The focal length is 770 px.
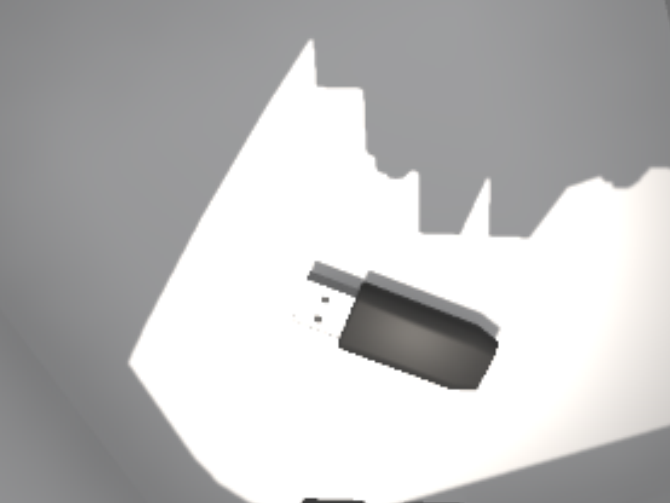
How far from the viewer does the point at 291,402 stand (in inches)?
7.80

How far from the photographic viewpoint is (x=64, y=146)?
0.591ft

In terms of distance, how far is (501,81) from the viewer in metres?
0.158

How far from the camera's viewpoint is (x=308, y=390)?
196mm

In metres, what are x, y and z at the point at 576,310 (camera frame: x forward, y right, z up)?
(0.175, 0.056, -0.014)

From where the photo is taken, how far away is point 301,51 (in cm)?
16.3

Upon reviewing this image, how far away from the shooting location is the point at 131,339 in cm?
19.8

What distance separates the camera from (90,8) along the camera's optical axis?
0.167 metres

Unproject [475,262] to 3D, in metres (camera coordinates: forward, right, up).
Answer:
(0.174, 0.032, -0.002)

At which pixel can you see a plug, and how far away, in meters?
(397,332), 0.176 meters

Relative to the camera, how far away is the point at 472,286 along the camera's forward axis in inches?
6.97

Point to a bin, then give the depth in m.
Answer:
[434,146], 0.166 m
